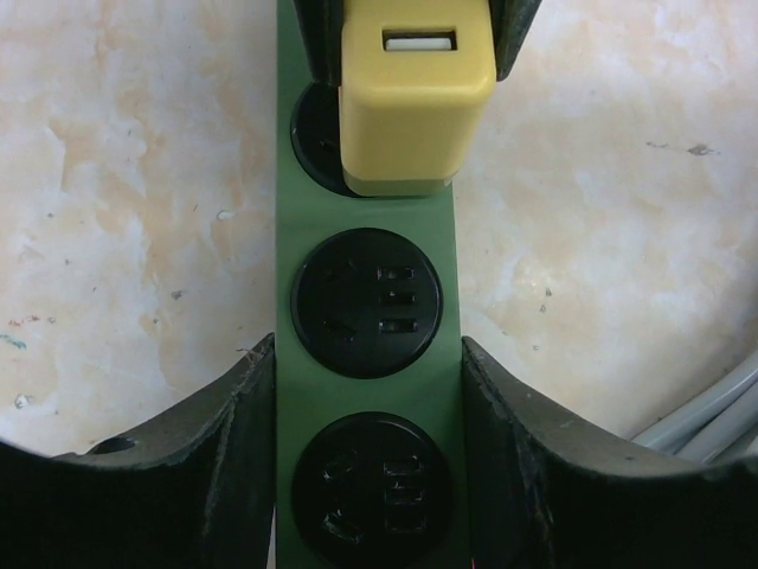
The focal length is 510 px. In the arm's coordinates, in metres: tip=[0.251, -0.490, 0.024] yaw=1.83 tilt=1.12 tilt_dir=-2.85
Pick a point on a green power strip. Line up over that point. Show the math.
Green power strip: pixel (368, 213)
Going straight down, the gripper lands at: (372, 350)
Offset right in the picture ≈ 0.001 m
Offset up in the picture ≈ 0.031 m
Picture right, in the arm's axes = (cos(yaw), sin(yaw)) = (cos(1.83), sin(1.83)) = (-0.256, 0.967)
Picture up, in the arm's axes = (-sin(yaw), cos(yaw)) = (-0.967, -0.256)
Move = offset right × picture right + offset up × picture up = 0.001 × (-0.256, 0.967) + 0.031 × (-0.967, -0.256) = (-0.030, -0.007) m
Target = tip + move = (0.251, -0.490) + (-0.030, -0.007) = (0.221, -0.497) m
Length of the move = √((-0.030)² + (-0.007)²) = 0.031 m
Already lined up (within 0.02 m)? 0.031 ≥ 0.02, so no
